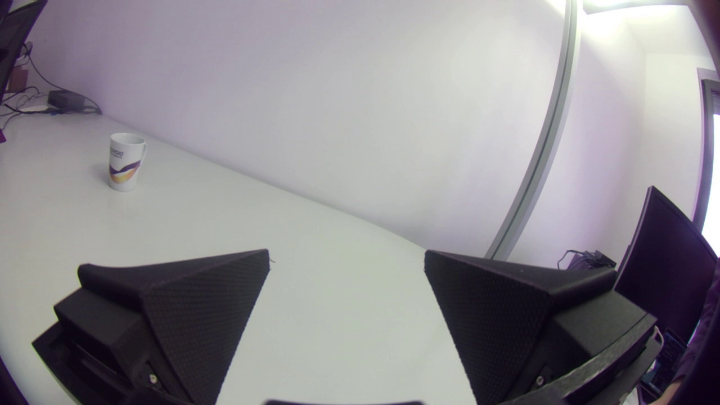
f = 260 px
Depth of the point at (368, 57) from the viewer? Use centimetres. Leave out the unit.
71.4
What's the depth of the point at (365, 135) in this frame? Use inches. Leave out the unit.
30.6
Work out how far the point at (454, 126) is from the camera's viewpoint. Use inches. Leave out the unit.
30.8
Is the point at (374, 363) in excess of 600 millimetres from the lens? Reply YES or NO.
NO.
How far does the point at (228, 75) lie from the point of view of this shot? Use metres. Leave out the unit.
0.701
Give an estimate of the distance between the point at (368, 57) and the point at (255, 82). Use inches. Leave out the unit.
14.1
